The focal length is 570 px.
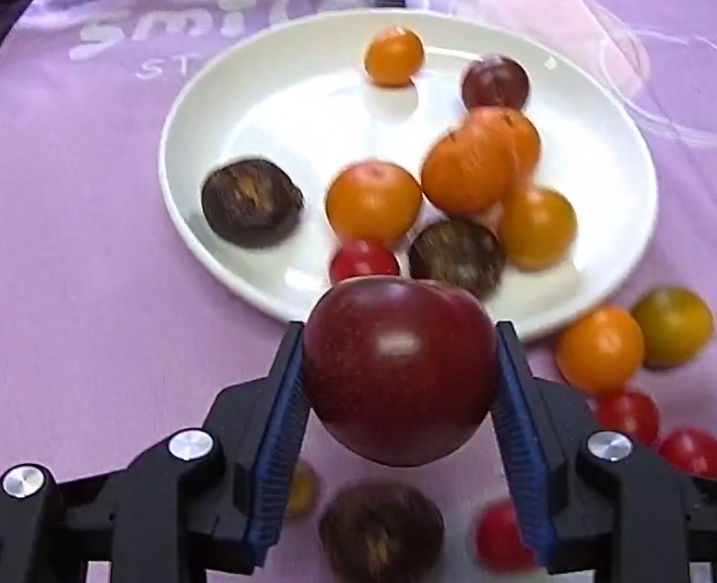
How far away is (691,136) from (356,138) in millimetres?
223

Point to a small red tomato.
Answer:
(362, 262)

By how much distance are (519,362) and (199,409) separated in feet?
0.51

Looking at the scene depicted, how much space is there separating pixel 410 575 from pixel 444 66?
0.979 feet

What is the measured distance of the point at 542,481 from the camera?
0.253ft

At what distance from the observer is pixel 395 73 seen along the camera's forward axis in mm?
325

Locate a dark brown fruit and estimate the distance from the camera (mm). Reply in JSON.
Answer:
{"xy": [252, 202], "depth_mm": 242}

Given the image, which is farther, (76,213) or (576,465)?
(76,213)

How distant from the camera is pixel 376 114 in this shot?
32.3 centimetres

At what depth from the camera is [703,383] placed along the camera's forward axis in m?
0.23

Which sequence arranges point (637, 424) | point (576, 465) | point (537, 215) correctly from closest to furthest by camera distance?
1. point (576, 465)
2. point (637, 424)
3. point (537, 215)

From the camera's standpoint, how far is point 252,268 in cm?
24.7

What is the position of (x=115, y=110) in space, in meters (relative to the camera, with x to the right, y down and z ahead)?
(-0.155, -0.108, 0.320)

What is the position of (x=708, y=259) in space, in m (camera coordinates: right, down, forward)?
(0.191, -0.011, 0.269)

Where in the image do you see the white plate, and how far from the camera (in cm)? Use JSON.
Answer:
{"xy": [222, 110], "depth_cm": 30.1}

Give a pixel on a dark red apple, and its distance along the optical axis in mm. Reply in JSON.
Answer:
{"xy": [402, 373], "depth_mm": 96}

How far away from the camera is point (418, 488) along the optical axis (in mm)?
206

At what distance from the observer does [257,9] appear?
391 mm

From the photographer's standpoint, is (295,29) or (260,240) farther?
(295,29)

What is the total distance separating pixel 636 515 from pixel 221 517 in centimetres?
5.6

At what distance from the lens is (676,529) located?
0.201 ft
